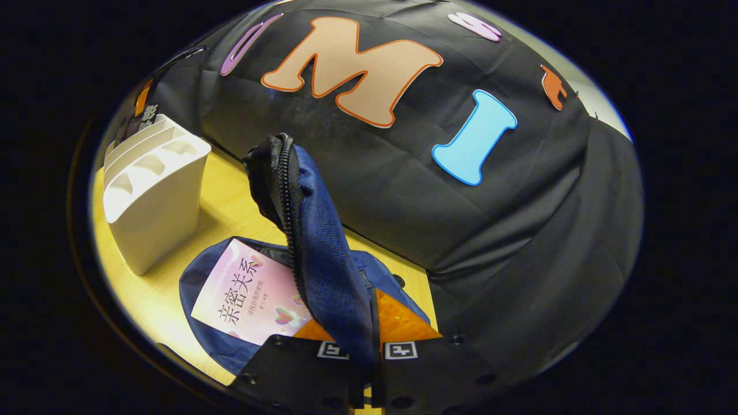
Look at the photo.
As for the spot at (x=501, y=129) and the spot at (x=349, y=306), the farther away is the spot at (x=501, y=129).
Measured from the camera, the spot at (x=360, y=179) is 18.6 inches away.
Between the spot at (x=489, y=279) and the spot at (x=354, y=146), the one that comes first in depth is the spot at (x=354, y=146).
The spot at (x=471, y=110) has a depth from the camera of 14.2 inches.
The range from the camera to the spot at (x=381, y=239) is 22.6 inches.
